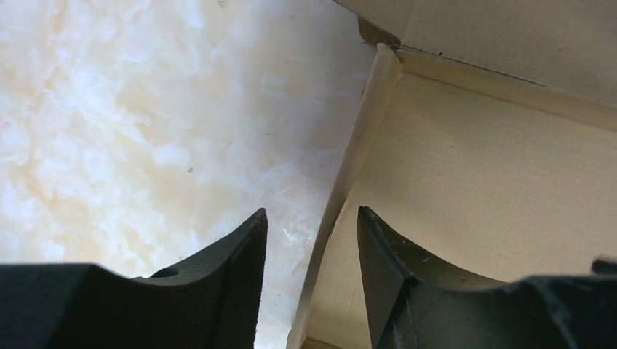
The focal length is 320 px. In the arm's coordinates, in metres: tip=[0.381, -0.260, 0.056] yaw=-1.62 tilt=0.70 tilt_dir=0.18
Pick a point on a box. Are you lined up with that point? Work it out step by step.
Box: at (481, 159)
Spot straight below the gripper: (326, 194)
Gap right in the image ~ 0.085 m
Gap up in the image ~ 0.023 m
Image right, in the arm's axes = (cos(yaw), sin(yaw)) = (cos(-1.62), sin(-1.62)) = (-0.049, -0.999)
Image up, in the arm's axes = (-sin(yaw), cos(yaw)) = (0.999, -0.049)
Move = gap right * image right + gap up * image up = 0.085 * (-0.049, -0.999) + 0.023 * (0.999, -0.049) = (0.019, -0.086) m
New position = tip + move = (0.381, -0.260) + (0.019, -0.086) = (0.400, -0.346) m
Distance to move = sqrt(0.019**2 + (-0.086)**2) = 0.088 m
Lined up (within 0.02 m)? 0.088 >= 0.02, so no
